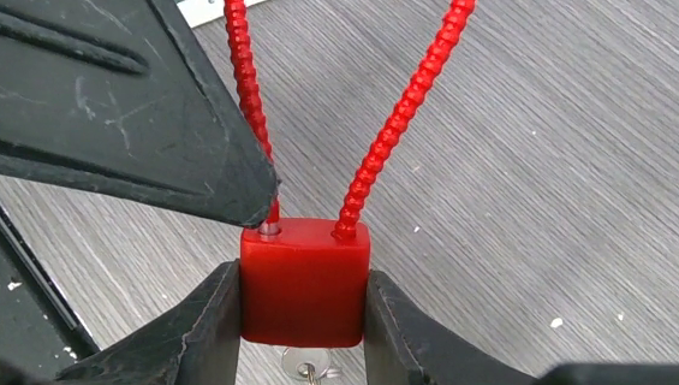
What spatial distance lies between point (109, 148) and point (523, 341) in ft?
0.727

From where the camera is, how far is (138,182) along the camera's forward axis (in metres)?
0.097

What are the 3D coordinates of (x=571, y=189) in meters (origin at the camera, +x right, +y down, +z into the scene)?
(0.116, -0.001, 0.267)

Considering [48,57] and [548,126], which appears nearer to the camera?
[48,57]

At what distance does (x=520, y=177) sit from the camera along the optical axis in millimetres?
272

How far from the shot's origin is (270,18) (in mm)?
310

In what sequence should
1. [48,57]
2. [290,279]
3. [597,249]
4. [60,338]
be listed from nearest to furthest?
[48,57]
[290,279]
[597,249]
[60,338]

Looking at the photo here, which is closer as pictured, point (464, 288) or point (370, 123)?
point (464, 288)

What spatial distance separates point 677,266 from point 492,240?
86mm

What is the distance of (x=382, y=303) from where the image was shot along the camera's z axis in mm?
112

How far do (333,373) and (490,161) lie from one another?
135 mm

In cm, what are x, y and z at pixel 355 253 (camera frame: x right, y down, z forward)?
(0.4, 1.5, 12.9)

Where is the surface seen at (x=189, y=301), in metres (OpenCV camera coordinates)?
(-0.033, 0.024, 0.111)

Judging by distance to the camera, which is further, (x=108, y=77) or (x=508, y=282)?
(x=508, y=282)

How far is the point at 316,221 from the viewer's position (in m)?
0.138

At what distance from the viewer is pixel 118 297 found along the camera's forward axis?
283mm

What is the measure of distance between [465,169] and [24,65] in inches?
8.78

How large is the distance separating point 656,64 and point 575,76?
1.58 inches

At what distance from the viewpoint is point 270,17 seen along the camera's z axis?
311 millimetres

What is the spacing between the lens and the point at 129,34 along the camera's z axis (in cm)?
9.3

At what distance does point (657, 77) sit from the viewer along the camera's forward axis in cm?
27.5

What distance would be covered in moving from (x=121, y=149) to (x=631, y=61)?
0.272 m

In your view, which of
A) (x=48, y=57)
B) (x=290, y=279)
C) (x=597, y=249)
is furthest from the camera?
(x=597, y=249)
